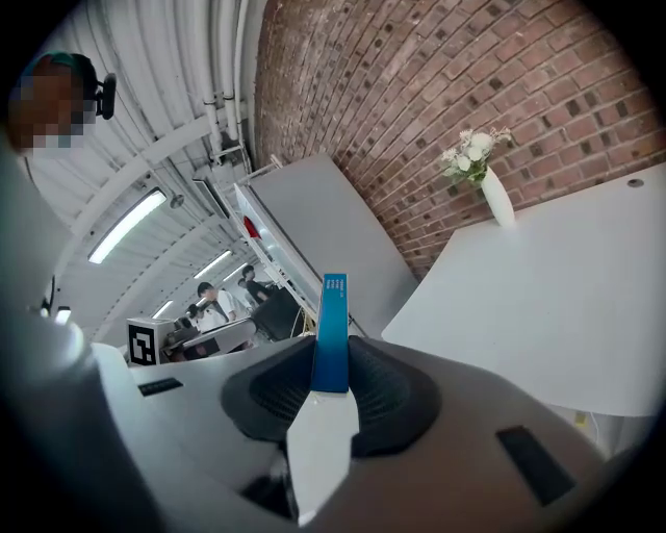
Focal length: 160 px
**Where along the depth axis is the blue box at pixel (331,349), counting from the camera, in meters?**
~0.099 meters

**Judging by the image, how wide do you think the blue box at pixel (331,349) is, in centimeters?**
~2.0 centimeters

